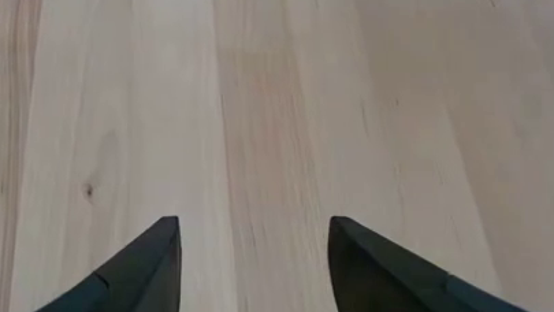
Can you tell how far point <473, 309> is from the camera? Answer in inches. 2.6 in
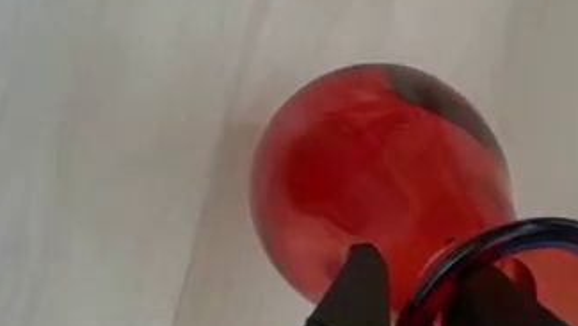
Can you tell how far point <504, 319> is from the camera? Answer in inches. 2.9 in
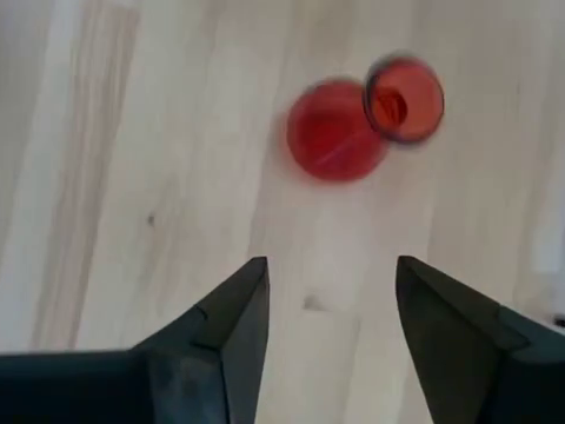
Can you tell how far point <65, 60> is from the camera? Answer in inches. 9.1 in
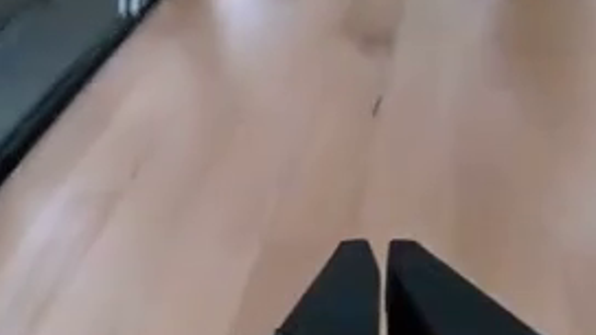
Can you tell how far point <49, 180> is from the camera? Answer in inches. 17.4 in
